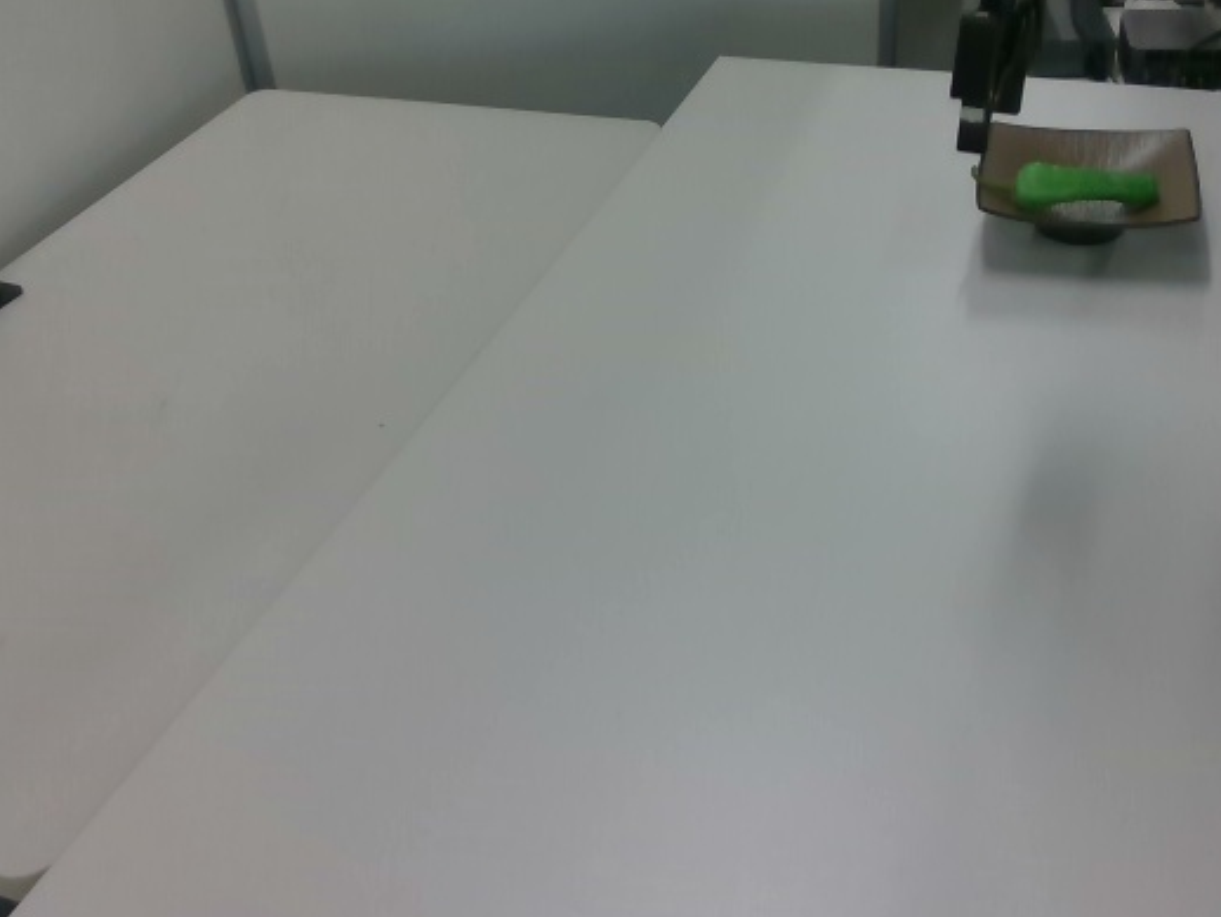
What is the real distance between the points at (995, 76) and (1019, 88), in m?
0.097
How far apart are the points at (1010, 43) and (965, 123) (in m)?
0.063
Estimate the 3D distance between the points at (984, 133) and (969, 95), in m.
0.043
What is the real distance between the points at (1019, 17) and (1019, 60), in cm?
8.0
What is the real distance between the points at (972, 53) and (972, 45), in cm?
0.8
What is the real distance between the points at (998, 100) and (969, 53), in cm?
13.3
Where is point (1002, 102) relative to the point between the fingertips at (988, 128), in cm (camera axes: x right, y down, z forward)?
1.8, -2.7, 2.9
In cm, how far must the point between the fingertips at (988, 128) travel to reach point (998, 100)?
4.4
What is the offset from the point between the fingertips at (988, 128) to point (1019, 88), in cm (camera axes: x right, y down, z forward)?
2.8, -3.5, 1.8
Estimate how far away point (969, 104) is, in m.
1.035
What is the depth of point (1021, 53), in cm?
110.2
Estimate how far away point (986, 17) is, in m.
0.991
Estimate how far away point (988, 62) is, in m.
0.999
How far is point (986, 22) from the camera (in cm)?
99.0
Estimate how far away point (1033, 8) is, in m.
1.045
